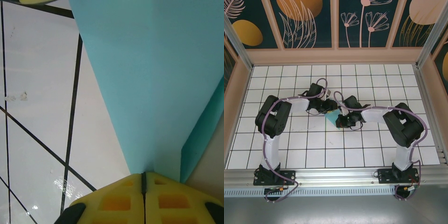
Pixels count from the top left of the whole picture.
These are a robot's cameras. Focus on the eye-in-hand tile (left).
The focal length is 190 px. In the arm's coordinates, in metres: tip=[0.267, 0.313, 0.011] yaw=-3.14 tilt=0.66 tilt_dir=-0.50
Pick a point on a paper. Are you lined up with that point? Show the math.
Paper: pixel (164, 71)
Where the gripper would land if lowered vertically: (147, 181)
Error right in the picture: about 0.013 m
Error up in the picture: about 0.054 m
Picture right, in the arm's axes = (cos(yaw), sin(yaw)) = (cos(-3.14), sin(-3.14)) = (-1.000, -0.002)
Picture up, in the arm's axes = (-sin(yaw), cos(yaw)) = (0.002, -1.000)
Move = error right * picture right + error up * picture up = 0.013 * (-1.000, -0.002) + 0.054 * (0.002, -1.000) = (-0.013, -0.054) m
New position = tip + move = (0.267, 0.313) + (-0.013, -0.054) = (0.254, 0.259) m
Length of the move = sqrt((-0.013)^2 + (-0.054)^2) = 0.056 m
Lined up (within 0.02 m)? 0.056 >= 0.02, so no
